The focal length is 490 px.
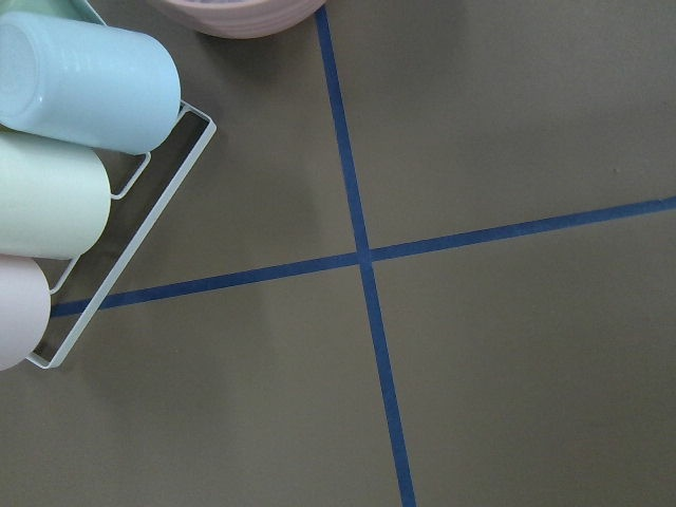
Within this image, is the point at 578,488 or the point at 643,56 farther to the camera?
the point at 643,56

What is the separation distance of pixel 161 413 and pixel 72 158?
7.61 inches

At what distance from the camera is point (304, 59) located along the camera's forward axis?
0.40 m

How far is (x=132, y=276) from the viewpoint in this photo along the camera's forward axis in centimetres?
37.9

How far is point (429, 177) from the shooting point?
0.38m

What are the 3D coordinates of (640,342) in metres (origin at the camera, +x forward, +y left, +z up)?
(0.364, -0.225, -0.064)

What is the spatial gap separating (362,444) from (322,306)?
10.4 cm

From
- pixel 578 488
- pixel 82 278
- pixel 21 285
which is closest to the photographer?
pixel 21 285

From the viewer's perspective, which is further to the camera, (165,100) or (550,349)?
(550,349)

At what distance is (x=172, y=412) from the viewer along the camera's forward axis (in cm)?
36.5

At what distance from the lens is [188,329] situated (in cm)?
37.3

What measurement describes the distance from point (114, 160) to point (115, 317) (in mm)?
124

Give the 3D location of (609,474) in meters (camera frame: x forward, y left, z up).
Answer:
(0.352, -0.196, -0.157)

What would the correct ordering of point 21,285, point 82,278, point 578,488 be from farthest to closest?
point 82,278
point 578,488
point 21,285

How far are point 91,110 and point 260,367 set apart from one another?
20.6 centimetres

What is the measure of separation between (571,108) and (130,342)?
389 millimetres

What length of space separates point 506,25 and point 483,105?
0.07m

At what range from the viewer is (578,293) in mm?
370

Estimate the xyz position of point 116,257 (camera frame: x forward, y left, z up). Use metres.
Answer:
(0.380, 0.171, -0.001)

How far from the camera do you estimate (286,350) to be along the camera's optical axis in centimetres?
36.9

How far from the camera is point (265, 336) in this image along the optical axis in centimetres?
37.1

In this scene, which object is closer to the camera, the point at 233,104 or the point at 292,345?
the point at 292,345

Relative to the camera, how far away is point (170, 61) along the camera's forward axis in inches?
11.55
